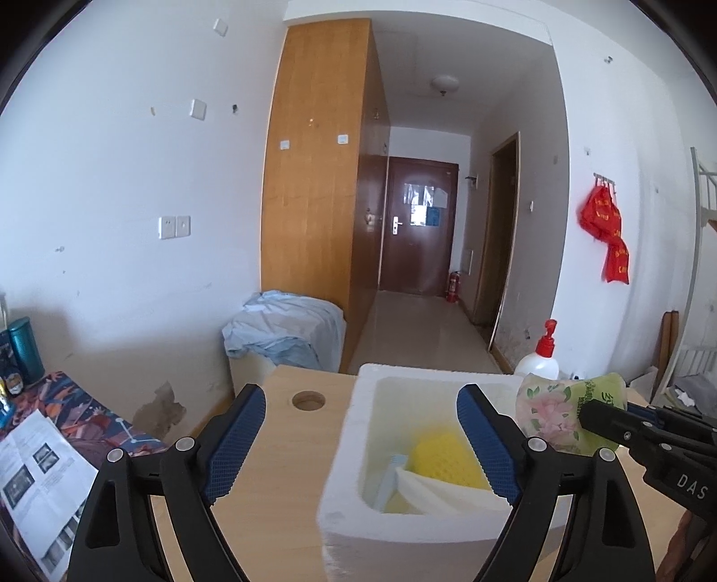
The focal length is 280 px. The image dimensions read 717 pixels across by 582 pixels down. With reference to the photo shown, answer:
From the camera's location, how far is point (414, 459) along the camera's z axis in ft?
0.830

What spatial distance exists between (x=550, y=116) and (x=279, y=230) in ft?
6.636

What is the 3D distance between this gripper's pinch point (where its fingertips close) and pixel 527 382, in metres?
0.113

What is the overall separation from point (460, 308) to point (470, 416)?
12.383ft

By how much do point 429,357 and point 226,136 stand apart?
211.8cm

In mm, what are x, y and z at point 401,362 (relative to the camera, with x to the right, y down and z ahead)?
(325, 397, 2127)

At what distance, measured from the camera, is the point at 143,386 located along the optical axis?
778 mm

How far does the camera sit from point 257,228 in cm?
156.4

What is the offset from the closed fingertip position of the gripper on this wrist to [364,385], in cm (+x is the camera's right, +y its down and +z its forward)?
(0.4, 3.0, 10.6)

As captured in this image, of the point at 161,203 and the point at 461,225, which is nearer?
the point at 161,203

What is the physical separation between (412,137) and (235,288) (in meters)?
3.450

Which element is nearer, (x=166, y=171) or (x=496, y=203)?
(x=166, y=171)

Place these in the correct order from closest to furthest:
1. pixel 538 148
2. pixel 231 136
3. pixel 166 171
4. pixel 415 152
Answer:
1. pixel 166 171
2. pixel 231 136
3. pixel 538 148
4. pixel 415 152

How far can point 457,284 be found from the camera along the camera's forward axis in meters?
3.811

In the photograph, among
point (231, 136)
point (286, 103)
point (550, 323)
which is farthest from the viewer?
point (286, 103)

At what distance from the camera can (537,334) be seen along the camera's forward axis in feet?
5.091

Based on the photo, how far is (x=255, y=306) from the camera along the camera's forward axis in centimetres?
153.7

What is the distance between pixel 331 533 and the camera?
0.105 m

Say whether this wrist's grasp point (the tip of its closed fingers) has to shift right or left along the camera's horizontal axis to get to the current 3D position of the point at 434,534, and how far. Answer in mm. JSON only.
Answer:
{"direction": "right", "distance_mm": 38}

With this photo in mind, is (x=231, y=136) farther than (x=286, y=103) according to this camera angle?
No

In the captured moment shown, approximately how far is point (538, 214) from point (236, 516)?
2.162 metres

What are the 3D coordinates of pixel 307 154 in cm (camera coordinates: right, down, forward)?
(-31.4, -93.1, 142.3)

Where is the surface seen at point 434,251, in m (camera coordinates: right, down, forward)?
(1.089, -0.883, 3.895)

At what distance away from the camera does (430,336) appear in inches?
104.04

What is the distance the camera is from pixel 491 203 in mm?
2514

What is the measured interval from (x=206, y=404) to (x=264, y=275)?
886 millimetres

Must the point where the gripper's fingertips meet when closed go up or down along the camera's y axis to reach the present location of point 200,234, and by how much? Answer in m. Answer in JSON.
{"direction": "up", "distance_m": 0.380}
